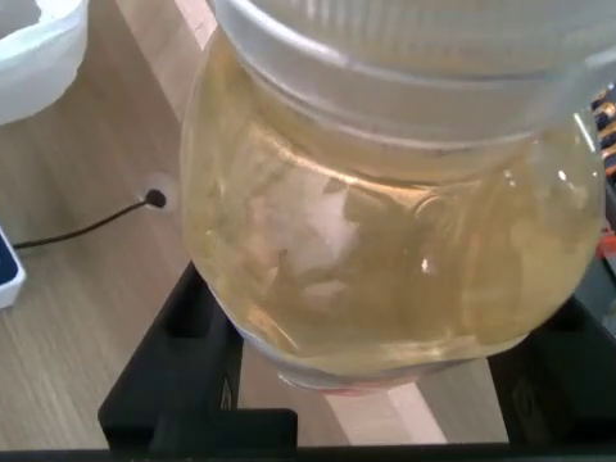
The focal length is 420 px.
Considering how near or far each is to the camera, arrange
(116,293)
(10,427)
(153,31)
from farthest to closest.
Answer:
(153,31)
(116,293)
(10,427)

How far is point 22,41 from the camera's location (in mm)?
330

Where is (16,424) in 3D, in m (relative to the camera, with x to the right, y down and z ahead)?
(-0.222, 0.147, 0.322)

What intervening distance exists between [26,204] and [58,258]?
59mm

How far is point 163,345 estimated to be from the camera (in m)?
0.083

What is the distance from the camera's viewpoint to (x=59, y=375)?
0.355m

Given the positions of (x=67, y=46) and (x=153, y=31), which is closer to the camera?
(x=67, y=46)

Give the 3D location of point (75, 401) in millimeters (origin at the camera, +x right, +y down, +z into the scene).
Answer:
(-196, 143, 355)

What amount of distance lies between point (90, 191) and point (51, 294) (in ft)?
0.390

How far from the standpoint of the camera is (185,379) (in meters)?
0.077

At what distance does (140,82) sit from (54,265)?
28.2cm

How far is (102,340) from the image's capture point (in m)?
0.389

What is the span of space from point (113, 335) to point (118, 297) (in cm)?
3.9

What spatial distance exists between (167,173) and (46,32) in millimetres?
208

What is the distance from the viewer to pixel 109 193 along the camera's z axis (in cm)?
45.9

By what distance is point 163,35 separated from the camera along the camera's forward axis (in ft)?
1.736

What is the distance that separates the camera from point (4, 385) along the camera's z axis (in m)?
0.327

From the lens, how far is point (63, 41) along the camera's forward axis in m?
0.356

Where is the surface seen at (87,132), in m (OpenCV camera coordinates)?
(-0.246, -0.110, 0.471)

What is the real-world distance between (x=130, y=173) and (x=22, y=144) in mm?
106

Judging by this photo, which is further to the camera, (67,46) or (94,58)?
(94,58)

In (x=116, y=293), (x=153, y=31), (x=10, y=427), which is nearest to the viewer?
(x=10, y=427)
